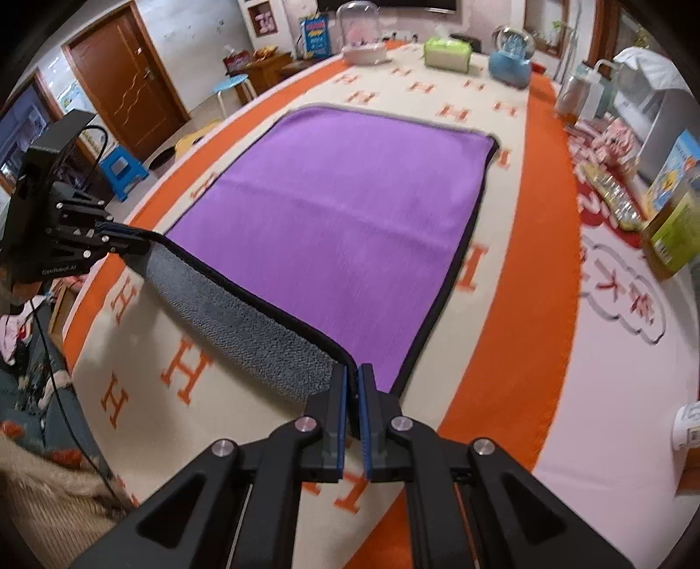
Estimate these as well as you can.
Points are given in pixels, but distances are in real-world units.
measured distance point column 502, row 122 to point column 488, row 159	0.13 m
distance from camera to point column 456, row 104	0.31 m
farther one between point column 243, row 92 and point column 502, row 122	Point column 243, row 92
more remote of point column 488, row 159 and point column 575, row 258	Point column 488, row 159
